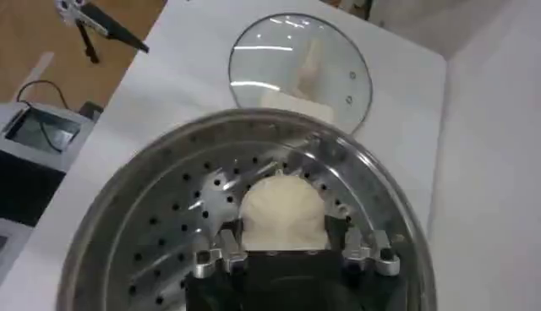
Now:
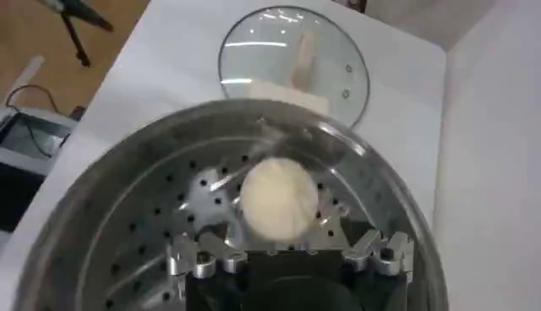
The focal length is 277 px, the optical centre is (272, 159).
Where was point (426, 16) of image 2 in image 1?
[429, 23]
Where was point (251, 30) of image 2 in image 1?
[259, 35]
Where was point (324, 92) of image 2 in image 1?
[328, 97]
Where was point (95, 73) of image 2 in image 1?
[105, 70]
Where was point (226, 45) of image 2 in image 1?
[236, 49]
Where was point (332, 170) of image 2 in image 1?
[336, 173]
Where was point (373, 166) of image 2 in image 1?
[373, 172]
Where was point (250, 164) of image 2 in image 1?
[259, 166]
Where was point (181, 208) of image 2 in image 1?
[196, 205]
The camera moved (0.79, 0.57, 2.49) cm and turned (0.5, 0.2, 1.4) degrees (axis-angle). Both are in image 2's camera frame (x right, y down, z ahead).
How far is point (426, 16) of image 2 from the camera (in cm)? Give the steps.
Match in image 1: (429, 23)
Lens distortion: small
Corrected for the turn = (429, 23) rotated by (-0.5, -0.2, -1.4) degrees = (424, 22)
Parallax in y = 22 − 16 = 6 px, too small to triangulate
Depth by eye ≈ 77.6 cm
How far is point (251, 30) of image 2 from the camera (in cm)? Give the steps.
Match in image 1: (259, 35)
Lens distortion: small
Corrected for the turn = (259, 35) rotated by (-0.5, -0.2, -1.4) degrees = (255, 38)
Parallax in y = 38 − 30 = 8 px, too small to triangulate
Depth by eye ≈ 50.7 cm
